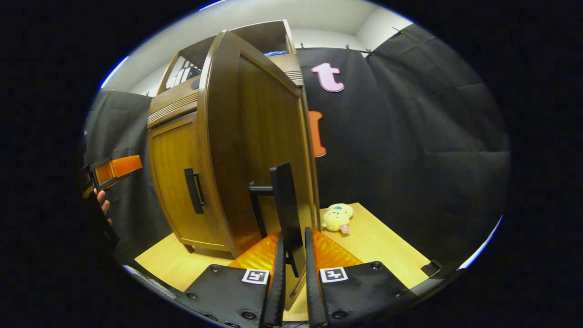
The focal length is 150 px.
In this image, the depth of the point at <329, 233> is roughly 53.9 cm.
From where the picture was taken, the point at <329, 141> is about 85.7 cm away.
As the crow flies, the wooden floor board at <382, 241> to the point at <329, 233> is 23.0 cm.
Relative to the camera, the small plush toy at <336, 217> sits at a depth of 55.9 cm.
